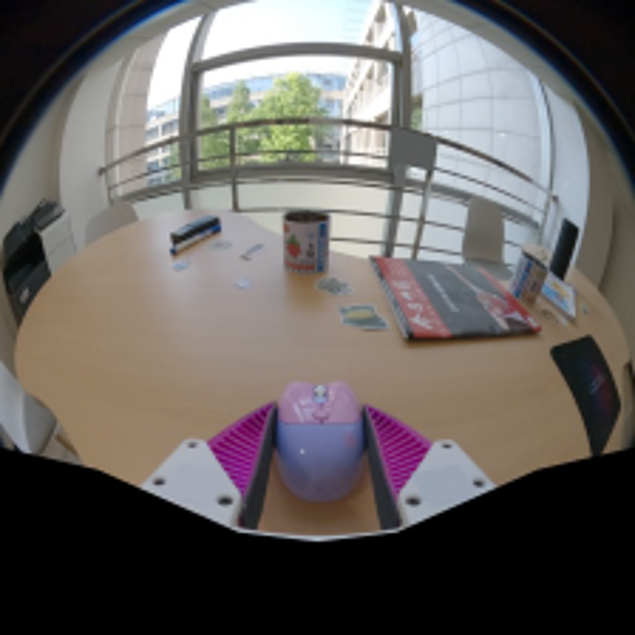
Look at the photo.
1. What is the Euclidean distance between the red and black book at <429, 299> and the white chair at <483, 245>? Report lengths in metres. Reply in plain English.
roughly 1.248m
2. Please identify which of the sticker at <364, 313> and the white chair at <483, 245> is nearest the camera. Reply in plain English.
Going with the sticker.
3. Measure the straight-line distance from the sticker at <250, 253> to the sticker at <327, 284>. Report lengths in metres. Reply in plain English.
0.172m or so.
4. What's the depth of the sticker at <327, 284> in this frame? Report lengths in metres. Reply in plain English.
Roughly 0.358m.
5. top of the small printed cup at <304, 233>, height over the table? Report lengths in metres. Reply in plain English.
It reaches 0.082m.
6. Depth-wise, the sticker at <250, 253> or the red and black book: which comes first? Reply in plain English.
The red and black book is closest.
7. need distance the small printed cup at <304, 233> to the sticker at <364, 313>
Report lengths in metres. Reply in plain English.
About 0.141m, straight-line.
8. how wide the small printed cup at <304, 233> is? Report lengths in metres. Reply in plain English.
It's about 0.063m across.
